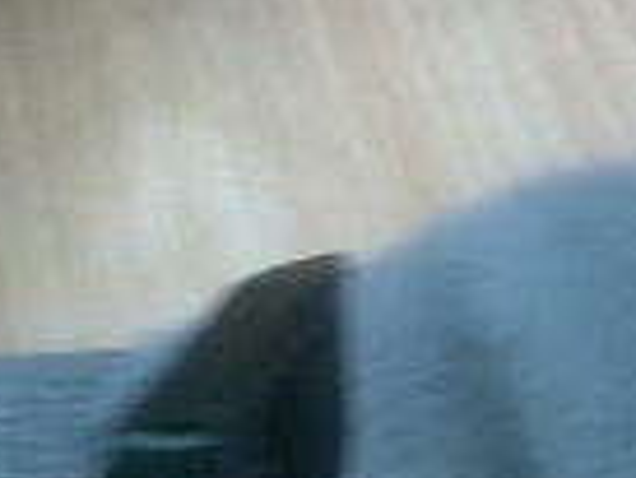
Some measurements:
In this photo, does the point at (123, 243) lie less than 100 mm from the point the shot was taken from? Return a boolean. False
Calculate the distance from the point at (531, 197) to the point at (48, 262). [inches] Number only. 3.4
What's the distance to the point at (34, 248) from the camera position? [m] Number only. 0.196
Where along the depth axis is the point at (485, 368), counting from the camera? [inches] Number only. 6.0
